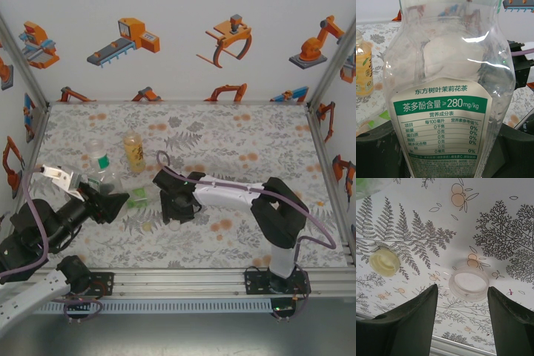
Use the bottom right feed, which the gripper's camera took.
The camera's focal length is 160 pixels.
Am I right that the yellowish cap at x=384, y=261 is wider than 5 centimeters? Reply YES or NO. NO
